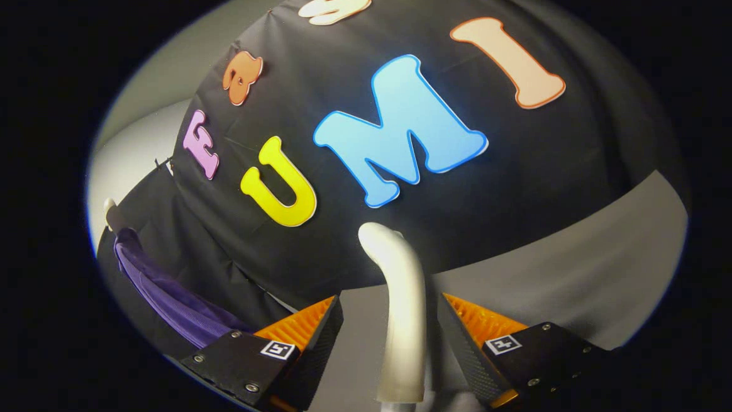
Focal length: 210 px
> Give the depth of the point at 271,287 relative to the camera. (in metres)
0.85 metres
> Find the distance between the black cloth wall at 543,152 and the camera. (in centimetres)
31 centimetres
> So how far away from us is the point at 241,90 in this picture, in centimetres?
48 centimetres
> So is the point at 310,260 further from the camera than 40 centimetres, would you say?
Yes
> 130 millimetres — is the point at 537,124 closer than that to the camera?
No
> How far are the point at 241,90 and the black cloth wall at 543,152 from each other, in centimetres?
88 centimetres
